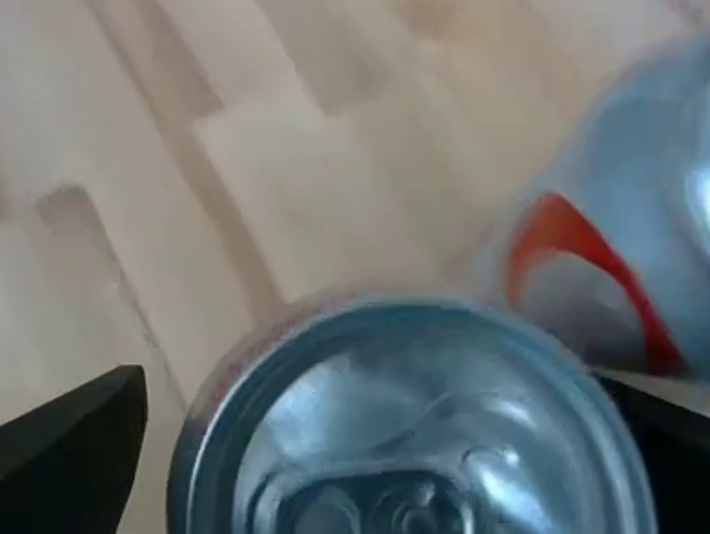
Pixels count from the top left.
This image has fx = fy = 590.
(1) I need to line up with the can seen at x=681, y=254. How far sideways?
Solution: From here, 4.2cm right.
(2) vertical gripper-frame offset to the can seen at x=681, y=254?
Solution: A correction of 3.3cm up.
